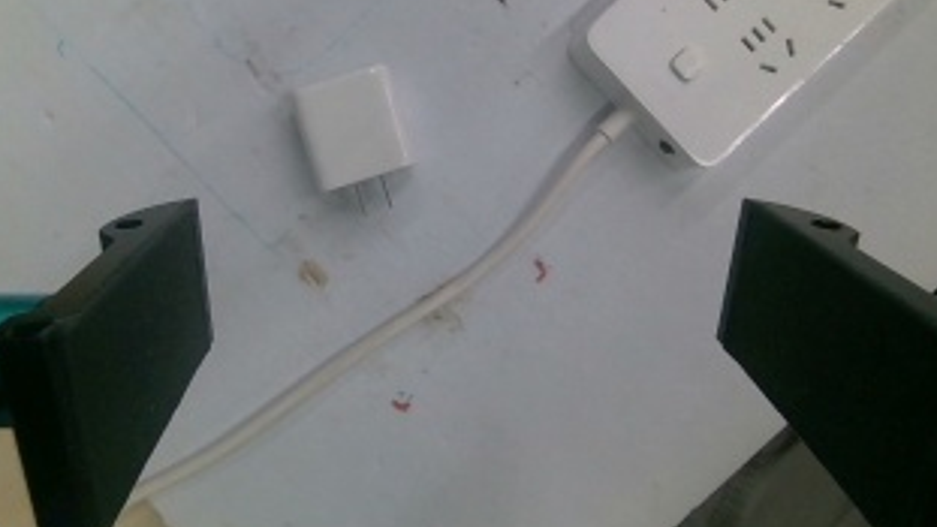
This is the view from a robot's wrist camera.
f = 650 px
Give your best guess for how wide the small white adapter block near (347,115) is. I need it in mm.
44 mm

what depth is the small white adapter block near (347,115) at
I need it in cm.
30.3 cm

